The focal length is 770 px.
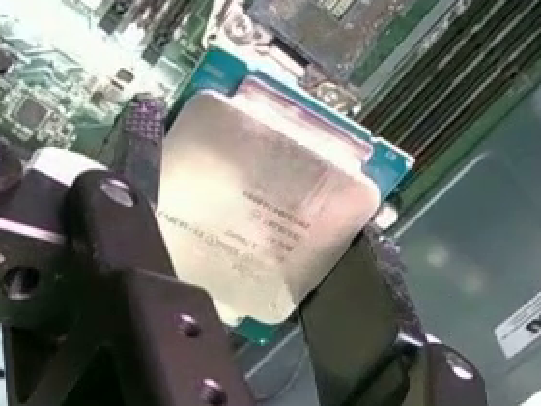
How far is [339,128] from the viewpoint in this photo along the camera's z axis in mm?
145

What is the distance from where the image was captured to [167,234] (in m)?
0.147

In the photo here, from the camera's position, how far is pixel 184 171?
0.141m

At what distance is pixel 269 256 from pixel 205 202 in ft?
0.057

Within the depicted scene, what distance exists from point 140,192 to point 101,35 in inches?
8.73

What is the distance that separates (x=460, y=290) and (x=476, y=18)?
109mm

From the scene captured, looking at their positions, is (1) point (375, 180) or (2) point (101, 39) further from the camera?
(2) point (101, 39)

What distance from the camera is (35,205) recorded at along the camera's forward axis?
106 millimetres

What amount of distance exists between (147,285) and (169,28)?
0.242 meters

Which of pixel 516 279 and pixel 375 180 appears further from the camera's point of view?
pixel 516 279

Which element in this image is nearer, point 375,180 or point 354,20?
point 375,180

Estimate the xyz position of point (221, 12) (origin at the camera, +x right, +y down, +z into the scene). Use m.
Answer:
(-0.020, -0.075, 0.312)

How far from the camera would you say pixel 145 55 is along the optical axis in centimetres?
32.4

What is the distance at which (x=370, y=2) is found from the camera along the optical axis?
31.6cm

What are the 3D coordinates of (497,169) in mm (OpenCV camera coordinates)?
(93, -13, 330)

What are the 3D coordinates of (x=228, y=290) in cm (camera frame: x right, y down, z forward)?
(-0.9, 1.8, 15.4)

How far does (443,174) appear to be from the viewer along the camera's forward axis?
0.355 m

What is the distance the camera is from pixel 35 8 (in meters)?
0.312

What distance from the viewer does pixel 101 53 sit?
12.71 inches

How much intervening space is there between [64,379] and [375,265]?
7.0 centimetres

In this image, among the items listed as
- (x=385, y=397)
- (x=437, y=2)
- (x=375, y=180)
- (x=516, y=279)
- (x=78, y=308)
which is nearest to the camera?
(x=78, y=308)

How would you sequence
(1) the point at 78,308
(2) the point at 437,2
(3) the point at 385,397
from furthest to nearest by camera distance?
(2) the point at 437,2 > (3) the point at 385,397 > (1) the point at 78,308
